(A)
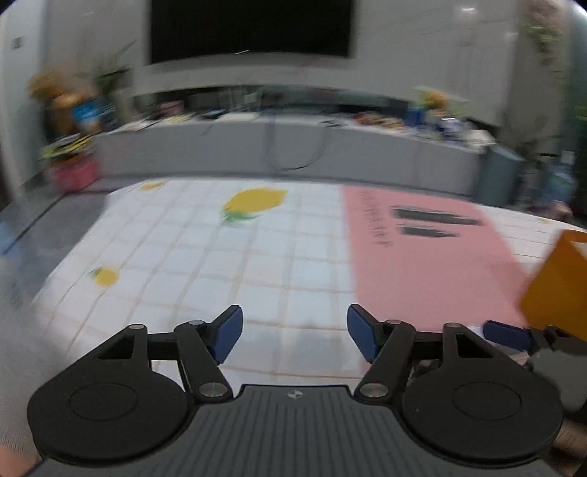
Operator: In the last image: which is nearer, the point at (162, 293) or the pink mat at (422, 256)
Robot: The point at (162, 293).
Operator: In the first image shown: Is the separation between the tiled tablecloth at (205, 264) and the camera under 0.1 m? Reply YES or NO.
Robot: NO.
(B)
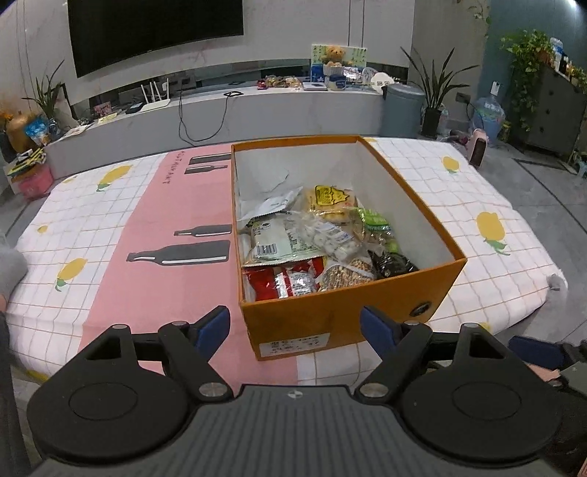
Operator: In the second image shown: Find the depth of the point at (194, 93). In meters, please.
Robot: 1.51 m.
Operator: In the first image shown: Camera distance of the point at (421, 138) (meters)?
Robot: 1.34 m.
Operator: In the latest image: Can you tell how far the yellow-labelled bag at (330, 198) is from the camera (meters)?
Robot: 0.41 m.
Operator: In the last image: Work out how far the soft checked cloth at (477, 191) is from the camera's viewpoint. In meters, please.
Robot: 0.51 m.
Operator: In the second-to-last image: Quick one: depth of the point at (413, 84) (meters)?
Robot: 1.35 m.
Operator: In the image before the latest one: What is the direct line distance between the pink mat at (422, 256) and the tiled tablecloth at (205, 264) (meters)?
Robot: 0.26 m.
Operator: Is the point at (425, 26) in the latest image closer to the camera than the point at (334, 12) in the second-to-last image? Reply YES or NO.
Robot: NO.
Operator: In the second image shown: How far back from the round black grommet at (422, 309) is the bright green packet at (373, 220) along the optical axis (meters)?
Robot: 0.08 m.
